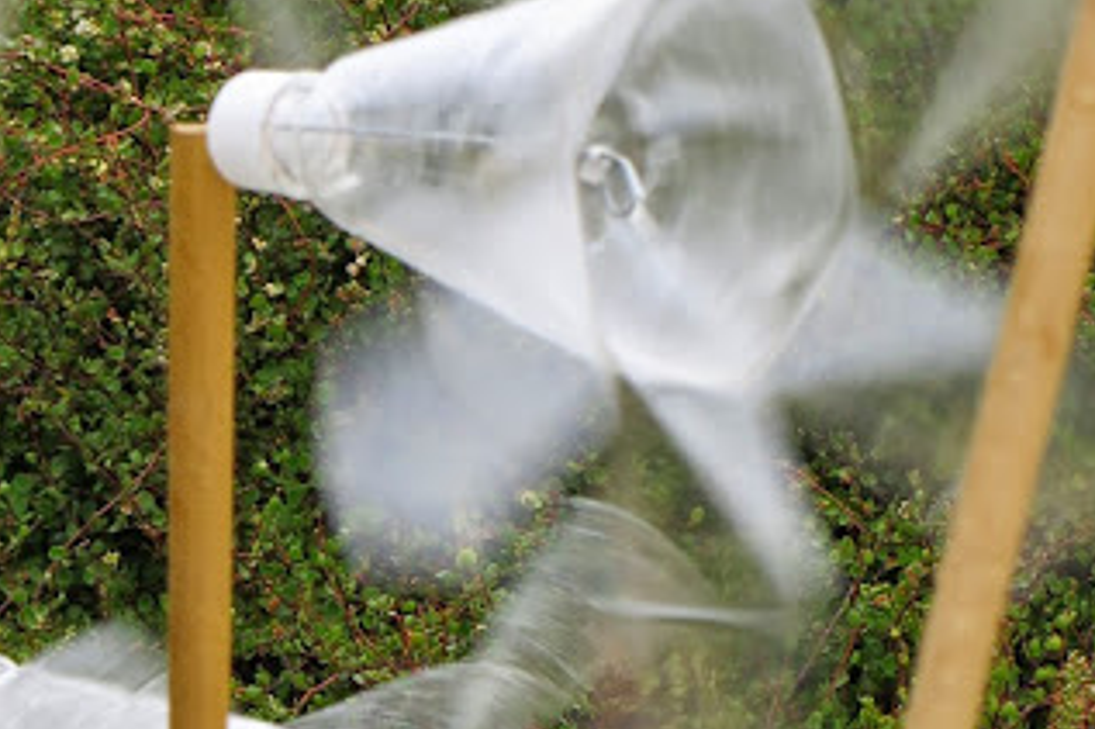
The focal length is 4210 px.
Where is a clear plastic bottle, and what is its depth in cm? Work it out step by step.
Location: (585, 160)
Opposite edges: (212, 126), (854, 188)
Size in the image = sqrt((854 - 212)^2 + (188 - 126)^2) = 645 px
True size: about 15.6 cm
Depth = focal length * true size / size in the image = 4210 * 15.6 / 645 = 101.8 cm
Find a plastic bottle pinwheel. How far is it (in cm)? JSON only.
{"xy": [647, 167], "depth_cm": 101.3}
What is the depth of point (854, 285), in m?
1.01
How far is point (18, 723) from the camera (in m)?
1.26
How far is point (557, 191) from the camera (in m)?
1.01
